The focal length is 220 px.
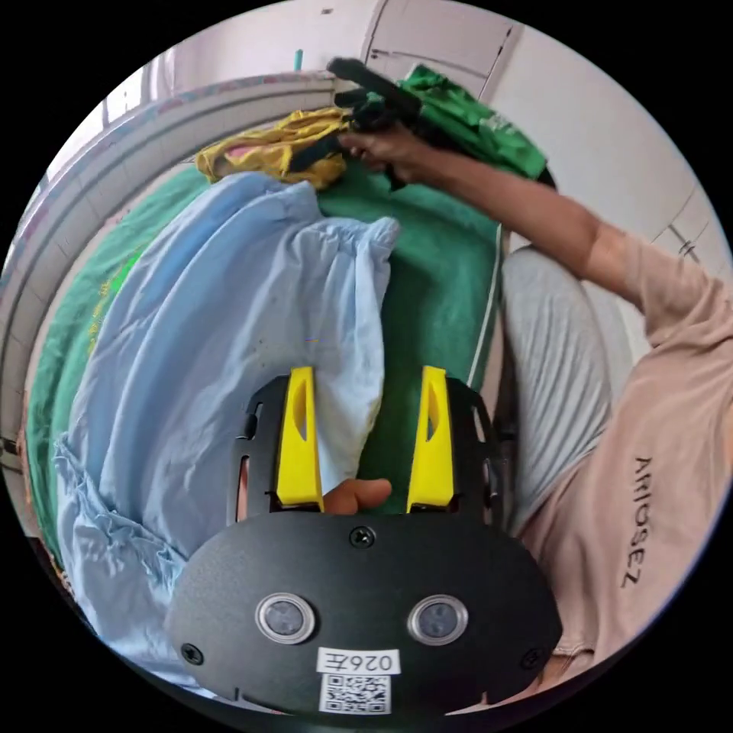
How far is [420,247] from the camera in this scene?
207 millimetres

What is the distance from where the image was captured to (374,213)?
0.22 m

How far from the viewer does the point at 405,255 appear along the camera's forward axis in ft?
0.65

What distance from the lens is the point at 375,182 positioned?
245mm

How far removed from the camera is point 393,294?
18.3 centimetres

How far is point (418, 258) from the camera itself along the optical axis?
20.1 cm

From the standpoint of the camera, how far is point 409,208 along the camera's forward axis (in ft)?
0.76

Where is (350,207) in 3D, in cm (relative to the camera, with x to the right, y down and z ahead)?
(-2.1, -20.2, 21.6)

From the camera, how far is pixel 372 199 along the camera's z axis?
227 mm

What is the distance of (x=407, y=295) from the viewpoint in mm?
185
